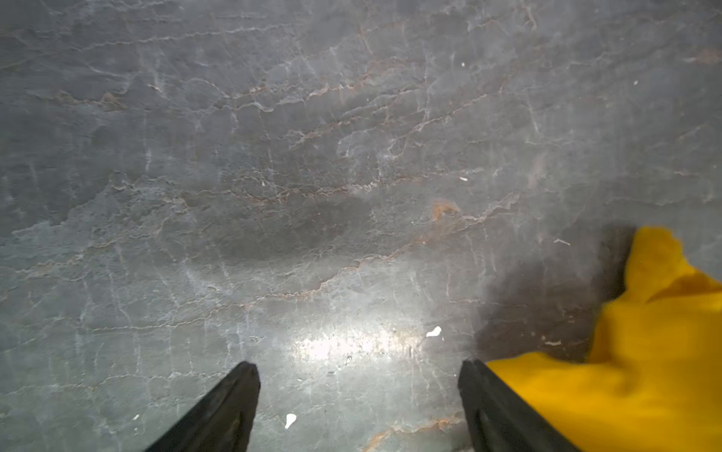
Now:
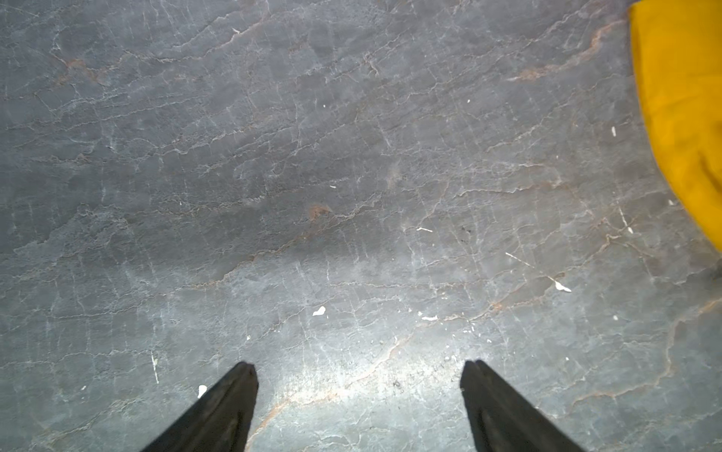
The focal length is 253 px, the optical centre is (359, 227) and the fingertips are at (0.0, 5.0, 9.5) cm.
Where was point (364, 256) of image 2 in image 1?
[491, 270]
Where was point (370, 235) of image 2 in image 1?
[501, 245]
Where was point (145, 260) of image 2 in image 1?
[214, 258]
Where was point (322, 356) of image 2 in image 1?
[433, 382]
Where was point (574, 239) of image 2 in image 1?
[710, 263]
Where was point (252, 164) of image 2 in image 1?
[362, 138]
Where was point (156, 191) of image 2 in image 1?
[228, 163]
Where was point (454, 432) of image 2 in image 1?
out of view
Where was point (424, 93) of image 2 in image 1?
[587, 64]
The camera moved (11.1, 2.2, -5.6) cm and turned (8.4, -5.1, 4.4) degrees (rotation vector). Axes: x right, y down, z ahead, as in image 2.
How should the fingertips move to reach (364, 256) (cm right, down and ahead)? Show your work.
Same point in image 1: (491, 270)
Lens distortion: small
Corrected for the turn = (491, 270) rotated by (-8.4, 5.1, -4.4) degrees = (531, 301)
Shift in x = 531 - 364 = 167 px
Pixels from centre = 531 - 359 = 172 px
Depth = (focal length * move right - pixels from centre * move ahead) / shift = (253 * 11.1 - 172 * (-5.6)) / 167 = (2808.3 - (-963.2)) / 167 = 3771.5 / 167 = 22.6 cm
Right of the camera = (x - centre x) * depth / focal length = (364 - 359) * 22.6 / 253 = 0.4 cm
Down from the camera = (y - centre y) * depth / focal length = (256 - 227) * 22.6 / 253 = 2.6 cm
Offset = (right, down, depth) - fingertips = (0.4, 2.6, 22.6) - (0.0, 5.0, 9.5) = (0.4, -2.4, 13.1) cm
If I closed now, would that point be between the fingertips? no
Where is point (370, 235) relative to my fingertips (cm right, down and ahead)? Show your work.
Same point in image 1: (501, 245)
Lens distortion: small
Corrected for the turn = (501, 245) rotated by (-8.4, 5.1, -4.4) degrees = (538, 272)
Shift in x = 538 - 370 = 168 px
Pixels from centre = 538 - 359 = 179 px
Depth = (focal length * move right - pixels from centre * move ahead) / shift = (253 * 11.1 - 179 * (-5.6)) / 168 = (2808.3 - (-1002.4)) / 168 = 3810.7 / 168 = 22.7 cm
Right of the camera = (x - centre x) * depth / focal length = (370 - 359) * 22.7 / 253 = 1.0 cm
Down from the camera = (y - centre y) * depth / focal length = (235 - 227) * 22.7 / 253 = 0.7 cm
Offset = (right, down, depth) - fingertips = (1.0, 0.7, 22.7) - (0.0, 5.0, 9.5) = (1.0, -4.3, 13.2) cm
If I closed now, would that point be between the fingertips? no
